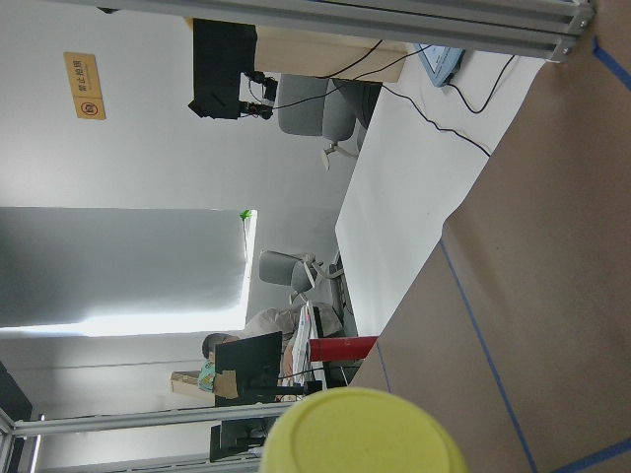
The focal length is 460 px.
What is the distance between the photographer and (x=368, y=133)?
1488mm

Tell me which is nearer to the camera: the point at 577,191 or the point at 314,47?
the point at 577,191

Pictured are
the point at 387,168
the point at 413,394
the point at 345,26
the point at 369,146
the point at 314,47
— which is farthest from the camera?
the point at 369,146

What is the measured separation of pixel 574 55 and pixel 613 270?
24.6cm

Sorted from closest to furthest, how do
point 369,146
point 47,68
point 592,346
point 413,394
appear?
point 592,346 → point 413,394 → point 369,146 → point 47,68

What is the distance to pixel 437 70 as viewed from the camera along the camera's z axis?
985 millimetres

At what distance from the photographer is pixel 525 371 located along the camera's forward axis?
0.607 m

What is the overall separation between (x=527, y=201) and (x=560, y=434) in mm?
289

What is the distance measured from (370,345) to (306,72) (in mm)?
778

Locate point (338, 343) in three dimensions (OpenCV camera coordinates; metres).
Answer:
(0.064, 0.315, 1.322)

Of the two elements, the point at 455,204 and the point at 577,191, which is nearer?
the point at 577,191

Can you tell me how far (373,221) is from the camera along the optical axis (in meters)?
1.438

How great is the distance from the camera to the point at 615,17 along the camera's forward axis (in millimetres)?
468

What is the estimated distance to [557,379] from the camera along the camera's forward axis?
55.1 cm

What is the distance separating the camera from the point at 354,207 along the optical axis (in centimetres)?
161.3

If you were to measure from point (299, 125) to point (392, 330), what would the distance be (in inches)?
66.31

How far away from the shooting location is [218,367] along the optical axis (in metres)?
2.115

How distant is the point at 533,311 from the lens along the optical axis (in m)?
0.590

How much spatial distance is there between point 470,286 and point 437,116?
0.472m

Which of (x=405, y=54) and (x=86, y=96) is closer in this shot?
(x=405, y=54)

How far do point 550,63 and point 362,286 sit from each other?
1052 millimetres

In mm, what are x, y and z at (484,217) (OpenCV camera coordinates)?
(255, -27, 692)

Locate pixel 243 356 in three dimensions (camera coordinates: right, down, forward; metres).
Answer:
(-0.345, 0.568, 2.136)
